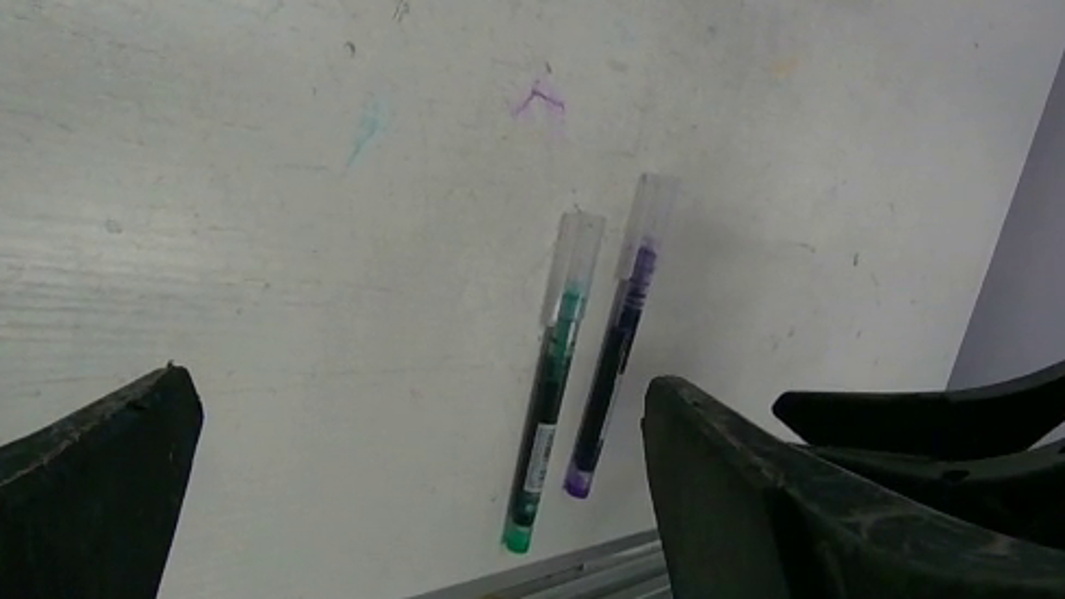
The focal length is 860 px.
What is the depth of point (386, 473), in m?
0.295
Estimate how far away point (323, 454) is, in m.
0.272
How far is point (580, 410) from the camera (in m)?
0.363
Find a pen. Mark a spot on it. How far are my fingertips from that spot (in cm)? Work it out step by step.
Where the fingertips would meet: at (414, 392), depth: about 14.9 cm
Pen: at (580, 231), depth: about 32.5 cm
Ahead = object depth - fingertip depth = 32.5 - 14.9 = 17.6 cm
Right of the fingertips: about 5.7 cm
Down from the fingertips: about -4.1 cm
Distance = sqrt(ahead^2 + right^2 + down^2) = sqrt(17.6^2 + 5.7^2 + (-4.1)^2) = 18.9 cm
